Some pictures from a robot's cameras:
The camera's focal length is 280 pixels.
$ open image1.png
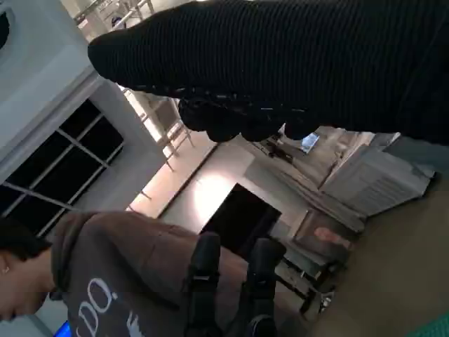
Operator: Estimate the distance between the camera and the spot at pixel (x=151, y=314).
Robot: Depth: 32.1 cm.
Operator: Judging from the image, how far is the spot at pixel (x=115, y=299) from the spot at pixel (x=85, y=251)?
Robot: ~8.3 cm
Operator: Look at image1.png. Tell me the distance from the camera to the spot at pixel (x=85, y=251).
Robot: The camera is 38.4 cm from the spot at pixel (x=85, y=251).
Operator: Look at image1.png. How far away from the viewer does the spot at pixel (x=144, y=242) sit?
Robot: 38.1 cm or so.
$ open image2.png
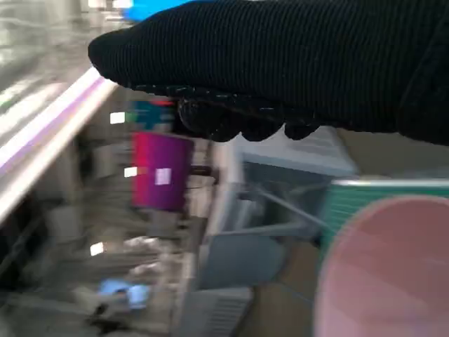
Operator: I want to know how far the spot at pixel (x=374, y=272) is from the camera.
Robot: About 20.3 cm from the camera.
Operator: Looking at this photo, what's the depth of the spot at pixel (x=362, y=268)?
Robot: Around 20.6 cm.
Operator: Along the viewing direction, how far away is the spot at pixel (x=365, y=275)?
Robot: It's 20.5 cm away.
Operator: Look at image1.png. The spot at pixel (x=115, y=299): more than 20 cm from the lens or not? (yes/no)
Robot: Yes.
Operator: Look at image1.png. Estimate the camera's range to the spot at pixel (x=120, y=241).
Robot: Depth: 38.4 cm.
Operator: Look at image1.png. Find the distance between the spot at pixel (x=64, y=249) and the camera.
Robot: I'd estimate 39.4 cm.
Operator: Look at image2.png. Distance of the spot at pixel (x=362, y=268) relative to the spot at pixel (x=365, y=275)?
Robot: That's roughly 0.5 cm.
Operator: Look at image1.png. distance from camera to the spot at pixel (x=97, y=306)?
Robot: Roughly 36.7 cm from the viewpoint.
